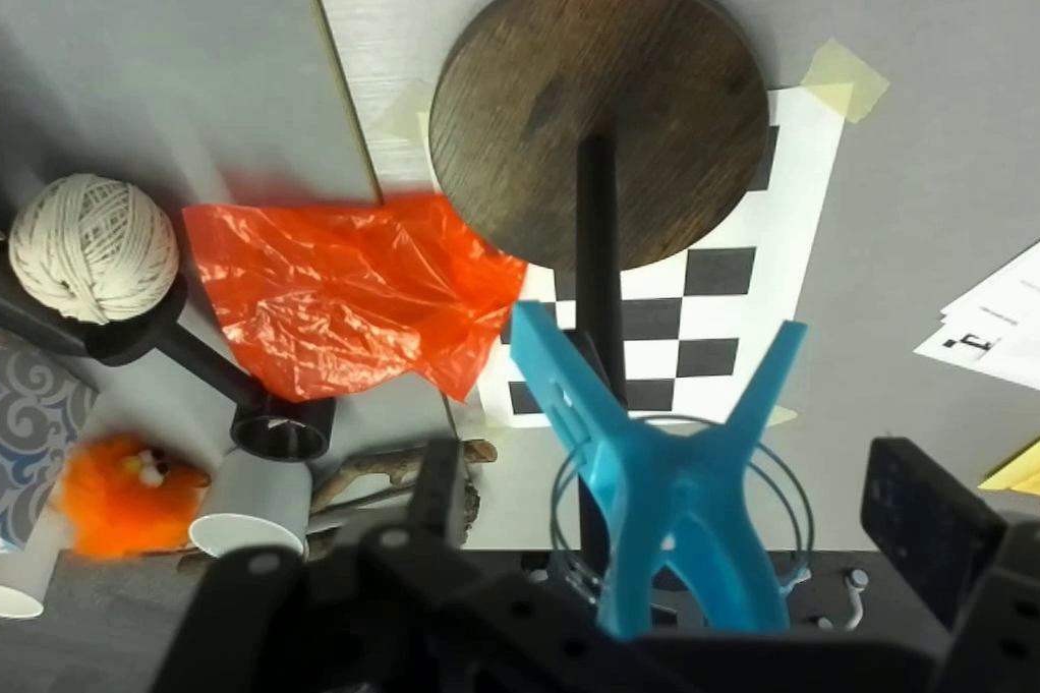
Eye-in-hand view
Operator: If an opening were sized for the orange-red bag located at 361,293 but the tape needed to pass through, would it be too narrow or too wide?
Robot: Too wide
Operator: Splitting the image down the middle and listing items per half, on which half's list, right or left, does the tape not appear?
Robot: Left
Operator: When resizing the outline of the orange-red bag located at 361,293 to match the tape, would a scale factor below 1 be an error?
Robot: No
